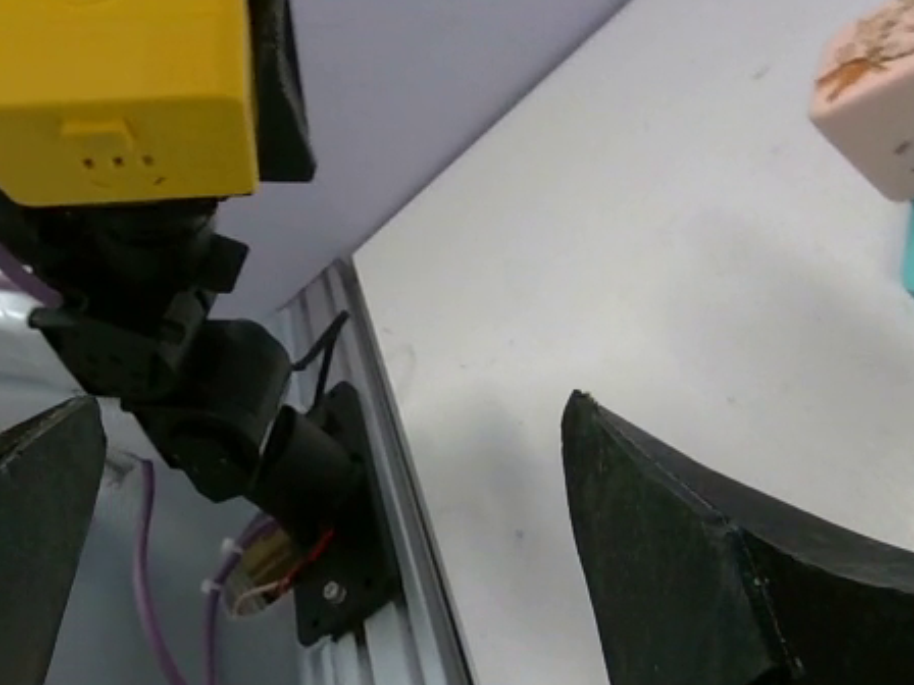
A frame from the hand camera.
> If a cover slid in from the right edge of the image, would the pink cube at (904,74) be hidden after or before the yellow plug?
Before.
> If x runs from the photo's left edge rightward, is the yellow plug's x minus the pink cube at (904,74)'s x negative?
Yes.
